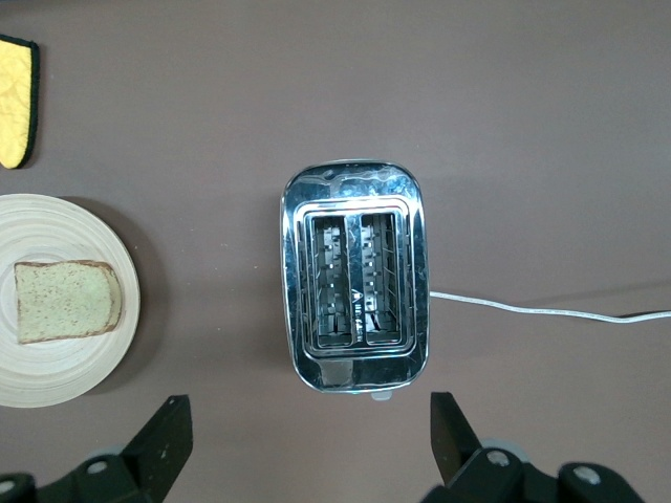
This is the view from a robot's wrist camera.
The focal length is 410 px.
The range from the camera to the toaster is 433 mm.
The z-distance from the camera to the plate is 595 mm.
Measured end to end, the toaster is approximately 249 mm.
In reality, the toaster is 156 mm wide.
